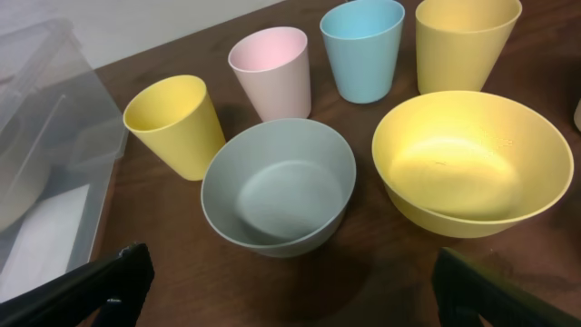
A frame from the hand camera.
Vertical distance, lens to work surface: 0.213 m
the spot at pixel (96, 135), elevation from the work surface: 0.039 m
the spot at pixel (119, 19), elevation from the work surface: 0.062 m
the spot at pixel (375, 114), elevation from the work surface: 0.000 m
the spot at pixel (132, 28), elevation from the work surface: 0.042 m
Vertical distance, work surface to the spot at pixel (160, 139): 0.070 m
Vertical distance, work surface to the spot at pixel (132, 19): 0.055 m
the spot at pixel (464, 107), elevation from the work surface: 0.034 m
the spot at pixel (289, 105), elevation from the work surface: 0.033 m
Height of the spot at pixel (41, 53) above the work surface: 0.131 m
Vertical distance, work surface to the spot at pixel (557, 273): 0.000 m
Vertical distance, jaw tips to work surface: 0.121 m
